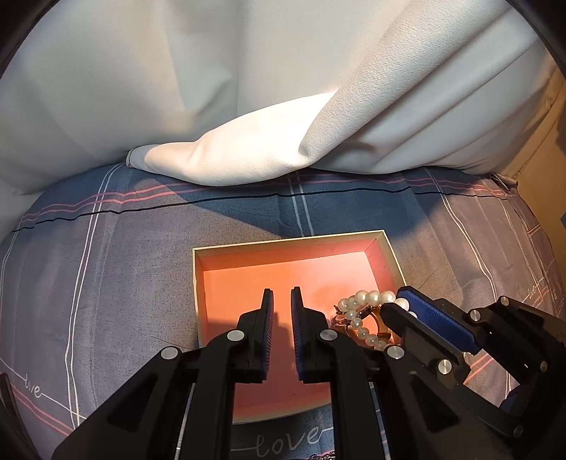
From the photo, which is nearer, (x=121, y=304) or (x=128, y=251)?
(x=121, y=304)

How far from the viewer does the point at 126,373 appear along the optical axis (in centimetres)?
14.4

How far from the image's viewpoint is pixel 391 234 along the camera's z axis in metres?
0.276

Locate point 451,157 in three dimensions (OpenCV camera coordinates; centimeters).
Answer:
(31.6, -15.2, 29.7)

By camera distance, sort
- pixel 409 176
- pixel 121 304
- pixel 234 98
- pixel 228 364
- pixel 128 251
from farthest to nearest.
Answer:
pixel 409 176 > pixel 234 98 > pixel 128 251 > pixel 121 304 > pixel 228 364

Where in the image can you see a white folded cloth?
(247,149)

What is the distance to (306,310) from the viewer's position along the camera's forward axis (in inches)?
3.79

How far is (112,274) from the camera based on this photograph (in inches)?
7.88

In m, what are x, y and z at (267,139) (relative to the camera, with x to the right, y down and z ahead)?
(-0.012, -0.081, 0.164)

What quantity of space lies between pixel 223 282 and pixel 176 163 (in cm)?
14.4

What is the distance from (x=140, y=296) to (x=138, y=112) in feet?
0.736

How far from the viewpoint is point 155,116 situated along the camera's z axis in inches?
8.49

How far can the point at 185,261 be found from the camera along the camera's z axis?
22.2 centimetres

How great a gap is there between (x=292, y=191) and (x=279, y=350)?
0.658 ft

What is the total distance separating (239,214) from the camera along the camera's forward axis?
26.2 centimetres

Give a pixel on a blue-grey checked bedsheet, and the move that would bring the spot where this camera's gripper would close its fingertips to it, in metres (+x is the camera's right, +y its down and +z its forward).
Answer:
[105, 276], offset (-0.216, 0.012, 0.066)

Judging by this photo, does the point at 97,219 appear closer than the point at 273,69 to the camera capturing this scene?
No

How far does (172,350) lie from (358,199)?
0.957 feet

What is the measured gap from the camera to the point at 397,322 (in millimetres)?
94
